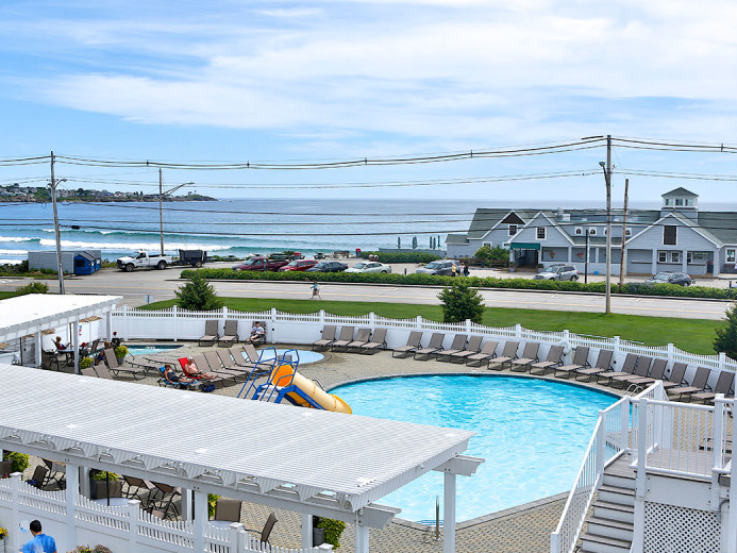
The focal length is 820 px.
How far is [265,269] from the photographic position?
67985 millimetres

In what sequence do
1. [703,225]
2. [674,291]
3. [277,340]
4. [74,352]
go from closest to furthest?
[74,352]
[277,340]
[674,291]
[703,225]

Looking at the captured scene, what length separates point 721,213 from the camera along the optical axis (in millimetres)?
74858

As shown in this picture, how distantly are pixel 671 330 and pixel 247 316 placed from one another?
18.2 meters

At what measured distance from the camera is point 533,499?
1777 cm

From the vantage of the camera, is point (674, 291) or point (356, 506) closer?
point (356, 506)

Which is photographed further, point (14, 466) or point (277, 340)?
point (277, 340)

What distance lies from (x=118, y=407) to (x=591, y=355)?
1896 cm

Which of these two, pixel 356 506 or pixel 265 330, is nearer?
pixel 356 506

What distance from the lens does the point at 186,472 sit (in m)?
10.9

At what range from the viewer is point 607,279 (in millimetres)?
40669

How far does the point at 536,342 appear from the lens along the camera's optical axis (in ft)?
97.2

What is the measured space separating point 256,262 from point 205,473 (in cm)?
5842

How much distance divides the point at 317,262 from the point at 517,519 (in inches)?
2128

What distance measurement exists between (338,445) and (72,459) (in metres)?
4.06

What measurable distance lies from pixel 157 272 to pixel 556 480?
167ft

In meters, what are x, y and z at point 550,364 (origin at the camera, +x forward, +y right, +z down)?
(28.28, 6.27, 3.02)

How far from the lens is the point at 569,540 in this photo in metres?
12.2

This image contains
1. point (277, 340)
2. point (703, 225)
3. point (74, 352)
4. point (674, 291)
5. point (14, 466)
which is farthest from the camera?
point (703, 225)

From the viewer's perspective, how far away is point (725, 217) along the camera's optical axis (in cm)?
7566

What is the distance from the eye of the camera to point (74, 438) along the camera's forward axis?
1183 cm

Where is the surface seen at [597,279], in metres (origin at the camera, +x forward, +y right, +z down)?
(67.15, 18.72, 0.22)

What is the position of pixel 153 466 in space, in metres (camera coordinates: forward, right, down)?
(11.15, -2.90, 2.56)
